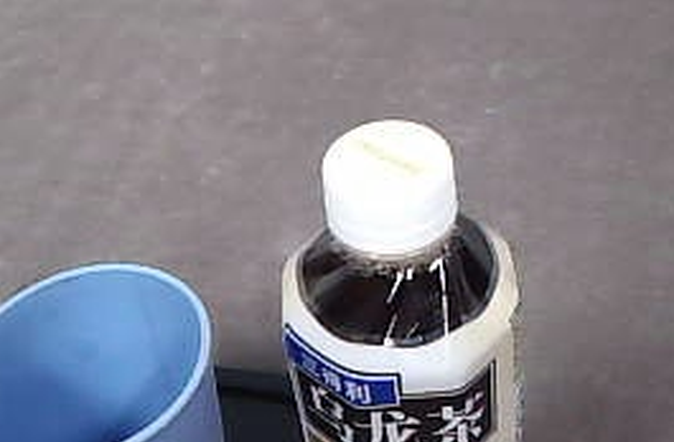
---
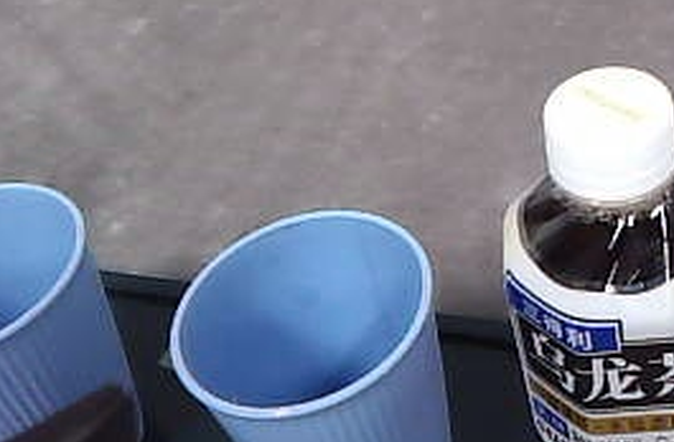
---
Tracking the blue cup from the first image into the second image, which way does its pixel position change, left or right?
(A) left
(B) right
B

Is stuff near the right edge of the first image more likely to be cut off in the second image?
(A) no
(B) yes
B

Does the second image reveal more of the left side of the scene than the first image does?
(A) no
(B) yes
B

